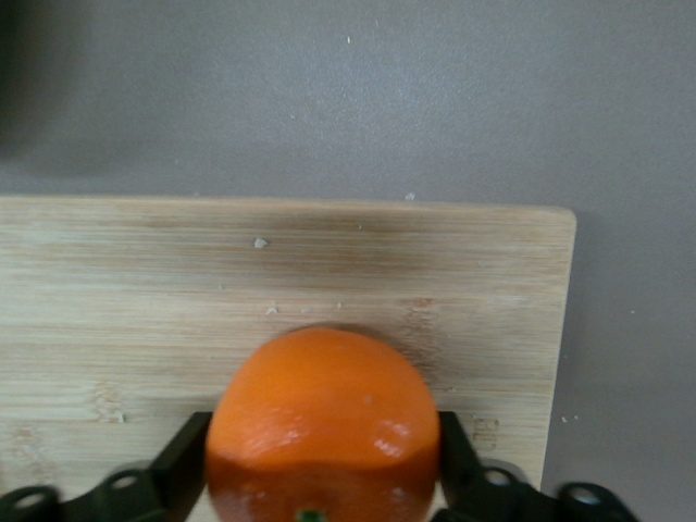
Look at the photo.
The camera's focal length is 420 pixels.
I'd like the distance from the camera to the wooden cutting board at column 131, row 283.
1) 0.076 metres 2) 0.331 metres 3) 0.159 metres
3)
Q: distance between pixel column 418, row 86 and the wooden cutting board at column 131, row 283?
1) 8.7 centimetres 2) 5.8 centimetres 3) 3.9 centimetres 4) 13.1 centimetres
4)
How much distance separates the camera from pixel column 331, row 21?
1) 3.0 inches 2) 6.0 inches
2)
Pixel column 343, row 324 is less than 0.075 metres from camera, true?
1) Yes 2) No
2)
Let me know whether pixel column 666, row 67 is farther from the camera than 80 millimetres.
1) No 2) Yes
2)
